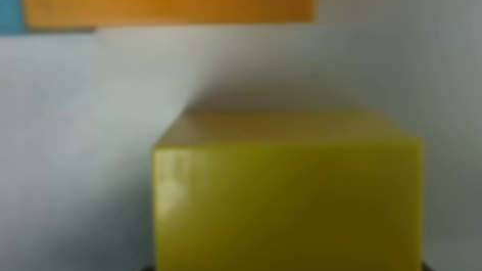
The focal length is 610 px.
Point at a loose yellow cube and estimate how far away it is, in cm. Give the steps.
Location: (288, 245)
Endpoints: (155, 244), (421, 244)
Size in pixels = 421 − 155 = 266 px
True size ≈ 4.1 cm
Depth = focal length × true size / size in pixels = 610 × 4.1 / 266 = 9.4 cm
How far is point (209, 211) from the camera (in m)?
0.094
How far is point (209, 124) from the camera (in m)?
0.111
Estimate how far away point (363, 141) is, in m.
0.092
